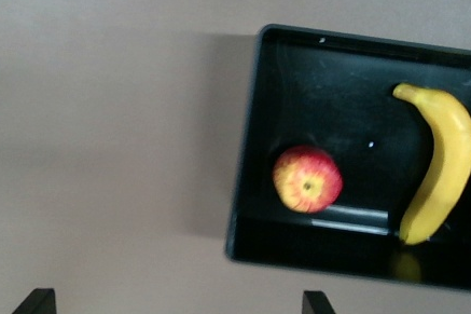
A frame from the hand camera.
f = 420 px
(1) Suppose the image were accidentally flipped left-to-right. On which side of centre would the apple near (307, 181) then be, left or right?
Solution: left
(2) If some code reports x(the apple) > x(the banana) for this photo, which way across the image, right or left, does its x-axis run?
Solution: left
